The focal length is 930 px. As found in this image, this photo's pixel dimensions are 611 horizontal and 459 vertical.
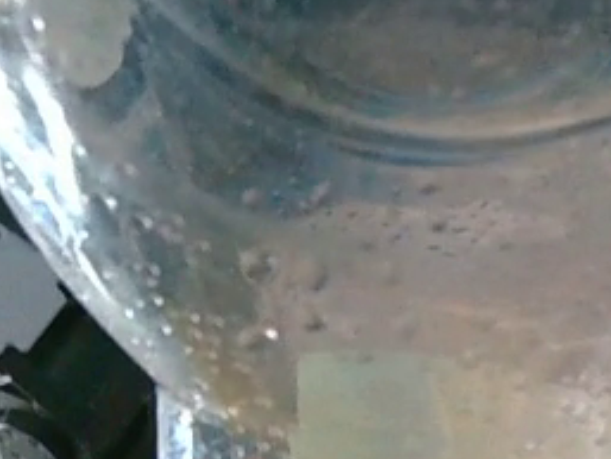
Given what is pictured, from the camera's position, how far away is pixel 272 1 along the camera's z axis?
0.218 ft

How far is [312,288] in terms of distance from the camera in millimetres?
64

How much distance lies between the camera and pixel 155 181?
2.62 inches

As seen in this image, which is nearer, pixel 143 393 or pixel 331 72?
pixel 331 72

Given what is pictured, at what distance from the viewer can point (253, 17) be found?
6.6cm

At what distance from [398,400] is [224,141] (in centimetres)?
2.2

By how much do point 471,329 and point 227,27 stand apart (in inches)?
1.06

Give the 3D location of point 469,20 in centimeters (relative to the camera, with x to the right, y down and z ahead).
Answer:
(1.2, -1.5, 6.7)

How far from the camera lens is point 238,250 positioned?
6.5 centimetres

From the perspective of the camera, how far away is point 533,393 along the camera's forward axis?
0.063 metres

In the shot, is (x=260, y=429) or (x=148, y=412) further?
(x=148, y=412)

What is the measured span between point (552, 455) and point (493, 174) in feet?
0.066

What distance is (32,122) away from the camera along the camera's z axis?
0.226 ft

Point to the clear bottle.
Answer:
[424,205]

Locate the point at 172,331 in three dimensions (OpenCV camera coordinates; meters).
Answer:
(-0.009, 0.007, 0.067)

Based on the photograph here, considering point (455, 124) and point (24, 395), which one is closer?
point (455, 124)

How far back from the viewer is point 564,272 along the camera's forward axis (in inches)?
2.57

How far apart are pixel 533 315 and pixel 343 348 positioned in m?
0.014
